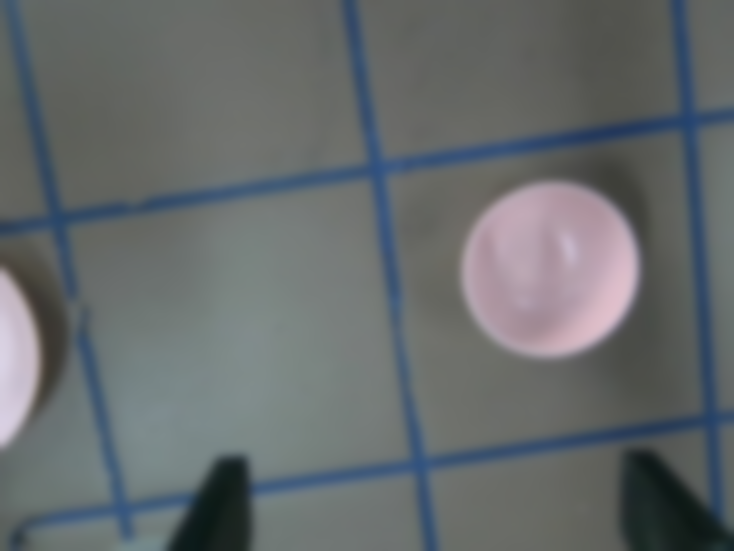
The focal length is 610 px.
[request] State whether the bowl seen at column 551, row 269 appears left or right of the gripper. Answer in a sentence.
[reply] Measured against the claw, the bowl seen at column 551, row 269 lies right.
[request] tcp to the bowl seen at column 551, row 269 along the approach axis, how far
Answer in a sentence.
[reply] In the gripper's forward direction, the gap from the tips to the bowl seen at column 551, row 269 measures 308 millimetres.
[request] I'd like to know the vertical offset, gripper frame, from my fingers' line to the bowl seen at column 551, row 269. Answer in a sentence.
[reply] Measured in the wrist cam image, the bowl seen at column 551, row 269's vertical distance from the end effector's aim line is 10 millimetres up.
